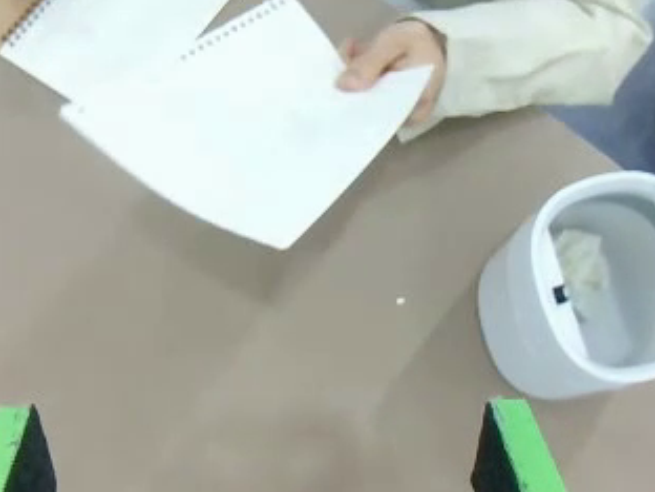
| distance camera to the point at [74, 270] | 57 cm |
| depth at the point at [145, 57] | 62 cm |
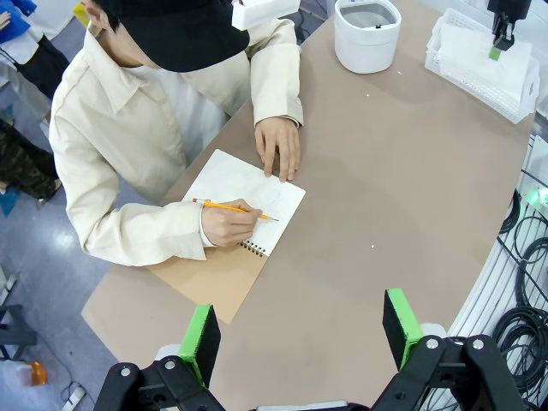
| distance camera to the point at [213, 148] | 62 cm |
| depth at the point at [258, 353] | 50 cm |
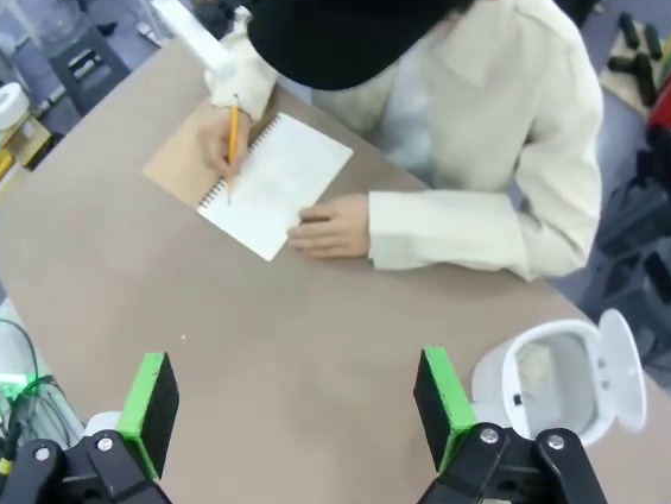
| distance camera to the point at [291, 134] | 66 cm |
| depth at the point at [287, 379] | 53 cm |
